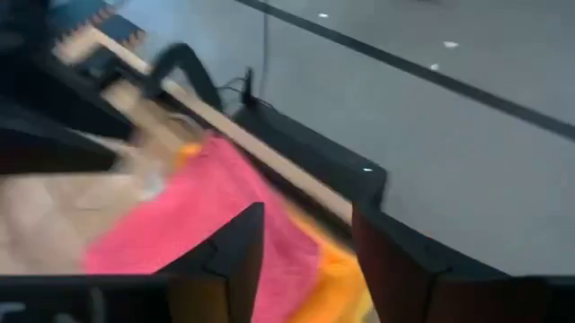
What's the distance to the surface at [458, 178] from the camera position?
About 44.1 inches.
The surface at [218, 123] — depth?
Looks like 14.4 inches.
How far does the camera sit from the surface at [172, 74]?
The surface at [172, 74] sits about 15.8 inches away.
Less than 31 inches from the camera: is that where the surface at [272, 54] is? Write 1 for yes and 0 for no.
0
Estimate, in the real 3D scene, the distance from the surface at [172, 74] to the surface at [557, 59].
About 64.0 inches.
